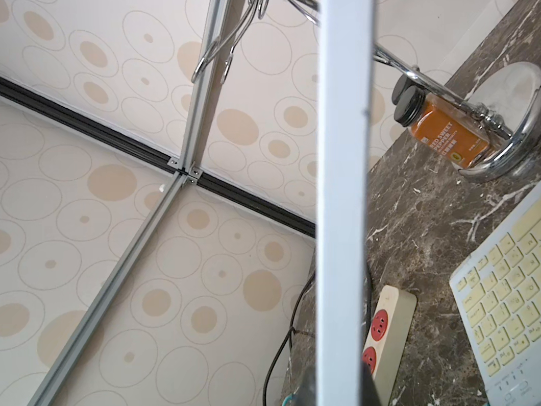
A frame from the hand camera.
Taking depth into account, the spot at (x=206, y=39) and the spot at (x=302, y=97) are 21.7 cm apart.
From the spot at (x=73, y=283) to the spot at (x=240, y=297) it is 35.0 cm.
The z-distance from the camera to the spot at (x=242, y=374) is 82.8 cm.
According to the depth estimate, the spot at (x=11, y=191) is 86.9 cm from the camera.
